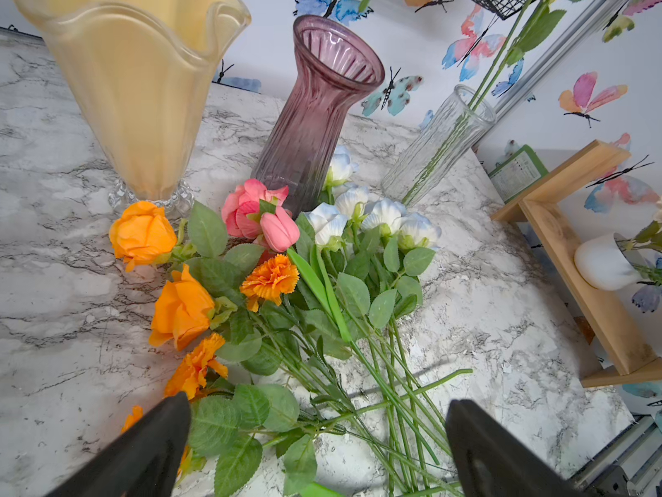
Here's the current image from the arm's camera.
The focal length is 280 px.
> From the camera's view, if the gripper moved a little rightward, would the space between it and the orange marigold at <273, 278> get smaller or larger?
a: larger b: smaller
a
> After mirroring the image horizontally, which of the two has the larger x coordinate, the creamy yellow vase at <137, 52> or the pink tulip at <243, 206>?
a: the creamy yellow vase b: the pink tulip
a
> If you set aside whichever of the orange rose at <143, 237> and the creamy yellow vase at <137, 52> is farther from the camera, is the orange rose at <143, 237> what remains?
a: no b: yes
a
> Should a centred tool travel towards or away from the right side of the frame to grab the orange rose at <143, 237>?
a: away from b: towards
a
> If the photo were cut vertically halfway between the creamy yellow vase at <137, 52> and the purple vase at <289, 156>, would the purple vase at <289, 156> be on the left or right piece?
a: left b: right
b
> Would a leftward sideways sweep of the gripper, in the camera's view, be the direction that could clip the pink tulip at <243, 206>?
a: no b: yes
b
